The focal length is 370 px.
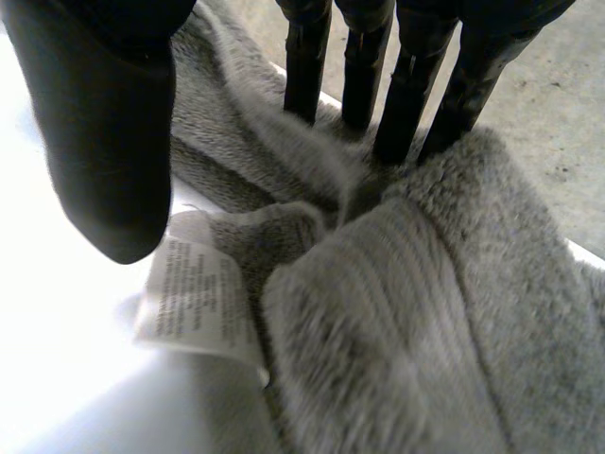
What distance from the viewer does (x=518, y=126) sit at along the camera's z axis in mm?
542

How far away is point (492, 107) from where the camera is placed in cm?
55.6

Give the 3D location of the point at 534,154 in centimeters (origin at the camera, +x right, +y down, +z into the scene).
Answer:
(34.2, -10.1, 53.6)

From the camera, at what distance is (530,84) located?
523 millimetres

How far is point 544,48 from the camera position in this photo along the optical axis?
507 millimetres

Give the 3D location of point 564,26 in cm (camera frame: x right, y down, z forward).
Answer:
(35.2, -26.2, 48.9)

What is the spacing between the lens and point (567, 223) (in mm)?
527

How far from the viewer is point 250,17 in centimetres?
78.9

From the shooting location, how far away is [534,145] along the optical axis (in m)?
0.534

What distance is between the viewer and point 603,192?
49.8 centimetres

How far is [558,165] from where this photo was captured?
1.712 ft

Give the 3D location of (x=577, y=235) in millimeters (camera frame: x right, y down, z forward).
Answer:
(394, 16, 523)
